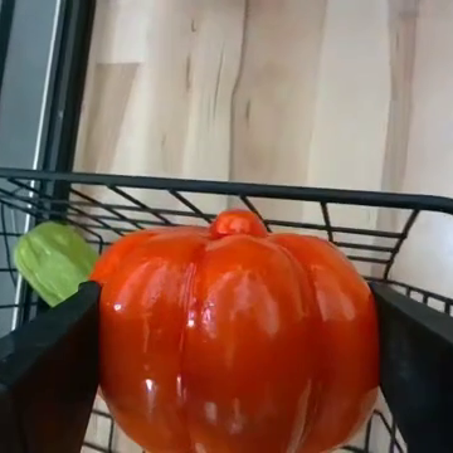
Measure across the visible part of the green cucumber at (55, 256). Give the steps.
Actual size ≈ 4.5 cm
Edge pixels: (28, 283), (80, 234)
Size in pixels = sqrt((80 - 28)^2 + (283 - 234)^2) = 71 px
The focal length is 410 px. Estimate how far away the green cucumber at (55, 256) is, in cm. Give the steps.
Depth = focal length * actual size / size in pixels = 410 * 4.5 / 71 = 26.0 cm
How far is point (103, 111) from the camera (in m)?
0.322
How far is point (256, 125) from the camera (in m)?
0.276
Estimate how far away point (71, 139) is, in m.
0.327
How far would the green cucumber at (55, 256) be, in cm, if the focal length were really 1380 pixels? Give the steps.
Depth = focal length * actual size / size in pixels = 1380 * 4.5 / 71 = 87.5 cm
